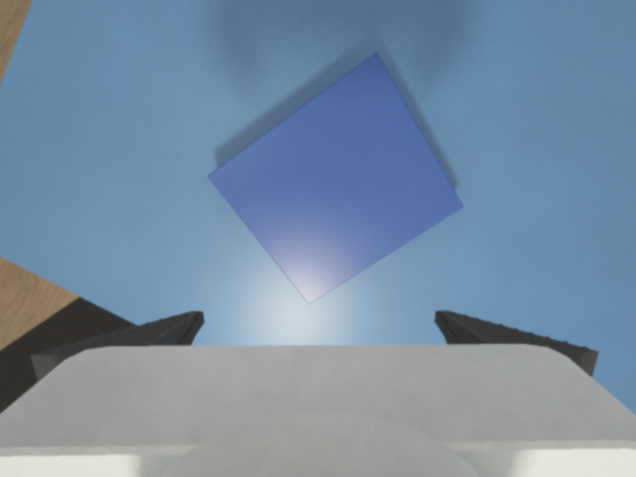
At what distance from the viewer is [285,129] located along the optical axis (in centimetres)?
22.8

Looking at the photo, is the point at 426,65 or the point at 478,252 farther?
the point at 478,252

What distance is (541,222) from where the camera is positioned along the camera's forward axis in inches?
10.92

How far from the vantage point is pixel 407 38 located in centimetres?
23.2

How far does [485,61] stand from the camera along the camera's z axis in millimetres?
237

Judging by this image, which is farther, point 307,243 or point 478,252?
point 478,252

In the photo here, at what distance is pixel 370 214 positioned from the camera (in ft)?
0.813

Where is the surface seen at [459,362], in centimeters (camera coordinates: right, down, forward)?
(3.4, 3.0, 7.7)

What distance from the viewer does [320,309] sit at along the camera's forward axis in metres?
0.301

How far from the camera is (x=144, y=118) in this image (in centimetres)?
24.8

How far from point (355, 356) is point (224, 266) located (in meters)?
0.227

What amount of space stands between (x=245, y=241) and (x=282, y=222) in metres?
0.050

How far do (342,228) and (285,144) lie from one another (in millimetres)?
77

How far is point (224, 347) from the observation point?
8.4 centimetres

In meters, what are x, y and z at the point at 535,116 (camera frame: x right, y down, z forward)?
(0.176, -0.098, 0.250)

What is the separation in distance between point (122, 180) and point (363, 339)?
25.6 cm
